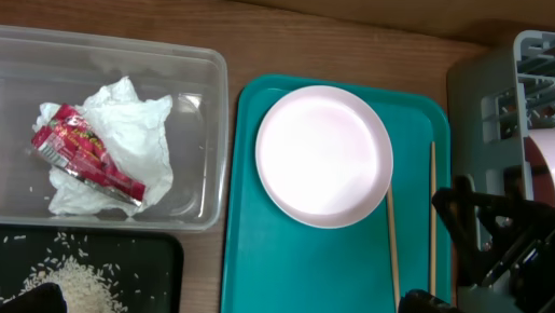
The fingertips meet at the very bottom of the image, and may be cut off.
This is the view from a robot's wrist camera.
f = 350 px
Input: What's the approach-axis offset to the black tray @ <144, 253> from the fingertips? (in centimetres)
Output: 27 cm.
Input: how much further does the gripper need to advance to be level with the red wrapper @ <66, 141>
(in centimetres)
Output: 29 cm.
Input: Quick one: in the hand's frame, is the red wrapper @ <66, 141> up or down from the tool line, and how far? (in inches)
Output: Down 2 in.
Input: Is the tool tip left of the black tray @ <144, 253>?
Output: No.
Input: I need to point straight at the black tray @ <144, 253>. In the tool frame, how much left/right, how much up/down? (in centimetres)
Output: Left 11 cm, then down 19 cm.
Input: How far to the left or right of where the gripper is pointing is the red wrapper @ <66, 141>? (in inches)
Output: Left 7 in.
